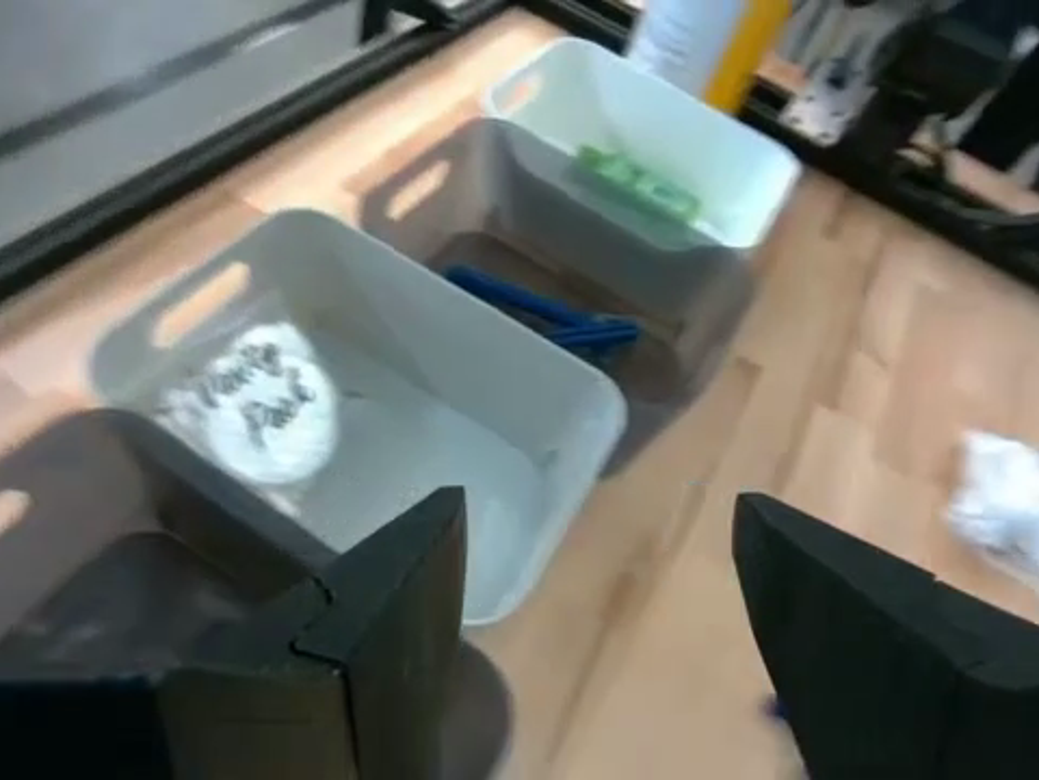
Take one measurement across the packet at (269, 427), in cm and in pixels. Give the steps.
Actual span ≈ 6.8 cm
Edges: (218, 358), (308, 478)
Span in the image = √((308 - 218)² + (478 - 358)²) = 150 px
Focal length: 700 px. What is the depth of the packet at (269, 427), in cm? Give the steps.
Depth = focal length · actual span / span in the image = 700 · 6.8 / 150 = 31.7 cm
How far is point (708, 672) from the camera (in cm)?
34.1
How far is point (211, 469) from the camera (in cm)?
26.4
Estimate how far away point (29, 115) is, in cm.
163.9
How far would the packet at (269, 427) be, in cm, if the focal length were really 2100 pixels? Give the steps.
Depth = focal length · actual span / span in the image = 2100 · 6.8 / 150 = 95.2 cm
